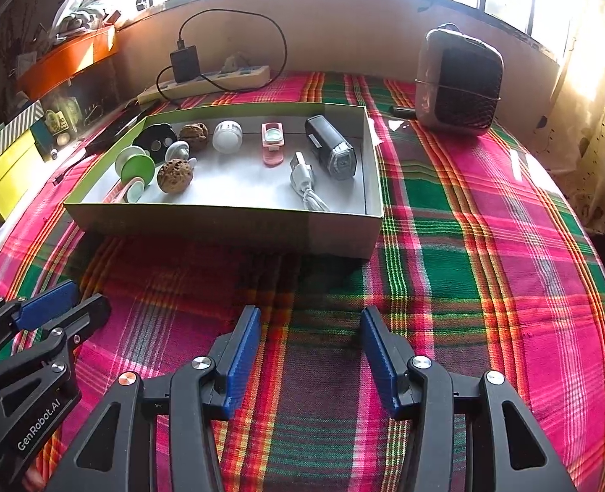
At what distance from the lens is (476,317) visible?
0.399 ft

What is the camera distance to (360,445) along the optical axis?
87mm

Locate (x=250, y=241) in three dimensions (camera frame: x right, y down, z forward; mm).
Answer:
(-30, -3, 147)

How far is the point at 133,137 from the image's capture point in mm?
218

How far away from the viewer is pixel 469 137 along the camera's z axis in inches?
10.56

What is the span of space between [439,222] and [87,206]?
0.258 m

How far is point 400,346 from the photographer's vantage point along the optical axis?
0.278 feet

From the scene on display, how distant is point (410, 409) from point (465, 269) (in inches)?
4.54

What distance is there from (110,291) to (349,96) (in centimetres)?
37.7

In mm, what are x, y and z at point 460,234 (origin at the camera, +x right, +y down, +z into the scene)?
(113, -8, 161)

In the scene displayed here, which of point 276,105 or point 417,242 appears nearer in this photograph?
point 417,242

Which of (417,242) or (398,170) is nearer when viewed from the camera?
(417,242)

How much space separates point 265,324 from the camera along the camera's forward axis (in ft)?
0.414

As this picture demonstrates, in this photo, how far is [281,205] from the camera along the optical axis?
0.584 ft

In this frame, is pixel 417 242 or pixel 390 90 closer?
pixel 417 242

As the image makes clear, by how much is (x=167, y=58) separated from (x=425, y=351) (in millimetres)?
667

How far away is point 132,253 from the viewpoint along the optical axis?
0.155 meters

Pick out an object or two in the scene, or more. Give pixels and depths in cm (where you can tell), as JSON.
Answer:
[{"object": "white USB cable", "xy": [305, 185]}, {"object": "black charger", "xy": [184, 64], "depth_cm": 34.5}, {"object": "white round cap", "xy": [227, 135], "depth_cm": 20.7}, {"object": "shallow green cardboard box", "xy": [226, 227], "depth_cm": 14.0}, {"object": "pink clip", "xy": [272, 148], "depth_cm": 19.9}, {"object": "small heater", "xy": [457, 84], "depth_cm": 20.8}]
